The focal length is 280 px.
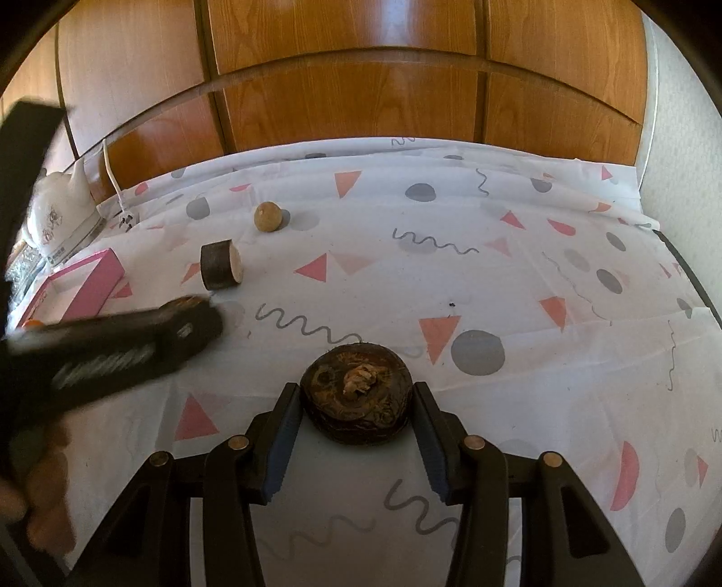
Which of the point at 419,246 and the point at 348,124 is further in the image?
the point at 348,124

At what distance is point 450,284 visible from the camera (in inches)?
6.65

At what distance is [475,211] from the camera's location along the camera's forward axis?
224 mm

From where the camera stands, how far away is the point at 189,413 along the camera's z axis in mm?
118

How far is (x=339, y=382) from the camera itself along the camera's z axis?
10.6 centimetres

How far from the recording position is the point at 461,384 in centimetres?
12.3

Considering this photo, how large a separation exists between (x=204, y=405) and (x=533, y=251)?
0.251 m

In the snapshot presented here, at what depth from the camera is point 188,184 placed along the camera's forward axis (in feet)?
1.098

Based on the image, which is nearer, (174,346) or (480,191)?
(174,346)

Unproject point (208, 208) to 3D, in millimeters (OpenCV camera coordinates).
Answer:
(-155, -112, 247)

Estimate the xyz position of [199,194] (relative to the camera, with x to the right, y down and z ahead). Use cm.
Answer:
(-20.8, -16.1, 30.3)

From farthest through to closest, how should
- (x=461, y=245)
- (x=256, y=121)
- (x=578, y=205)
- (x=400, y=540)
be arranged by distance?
1. (x=256, y=121)
2. (x=578, y=205)
3. (x=461, y=245)
4. (x=400, y=540)

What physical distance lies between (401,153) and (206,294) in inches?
11.77

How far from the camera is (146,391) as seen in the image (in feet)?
0.408

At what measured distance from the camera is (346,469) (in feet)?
0.331

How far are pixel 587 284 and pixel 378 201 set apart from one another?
0.197 m

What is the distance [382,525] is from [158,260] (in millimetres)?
272

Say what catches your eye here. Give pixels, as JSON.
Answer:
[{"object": "white kettle", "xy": [59, 217]}]
